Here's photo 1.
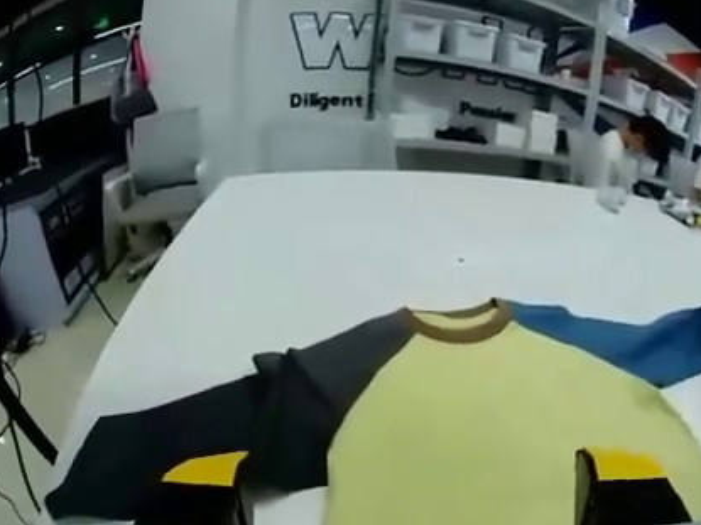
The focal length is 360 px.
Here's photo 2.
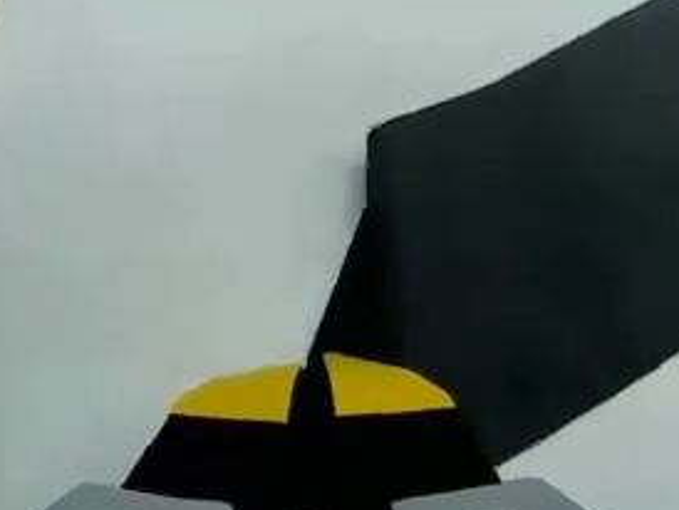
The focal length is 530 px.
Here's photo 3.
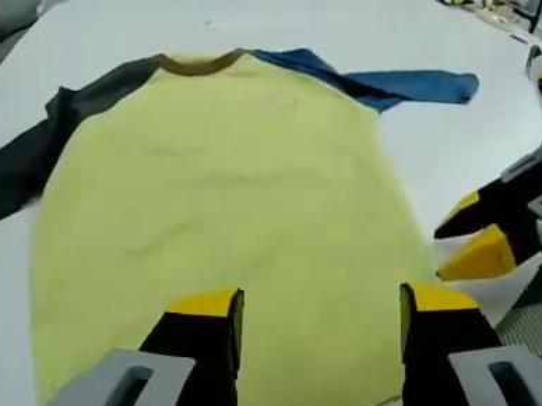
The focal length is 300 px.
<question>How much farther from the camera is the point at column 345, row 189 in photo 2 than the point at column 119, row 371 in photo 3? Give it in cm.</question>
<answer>10.0cm</answer>
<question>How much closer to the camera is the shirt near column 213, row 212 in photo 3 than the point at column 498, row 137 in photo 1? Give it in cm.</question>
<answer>198.1cm</answer>
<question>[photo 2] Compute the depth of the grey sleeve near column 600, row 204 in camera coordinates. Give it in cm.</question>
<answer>15.2cm</answer>
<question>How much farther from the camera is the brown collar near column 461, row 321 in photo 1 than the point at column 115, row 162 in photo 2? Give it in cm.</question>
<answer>22.3cm</answer>
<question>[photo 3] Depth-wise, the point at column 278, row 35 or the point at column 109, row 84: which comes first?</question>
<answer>the point at column 109, row 84</answer>
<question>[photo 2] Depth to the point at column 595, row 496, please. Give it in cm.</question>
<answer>12.0cm</answer>
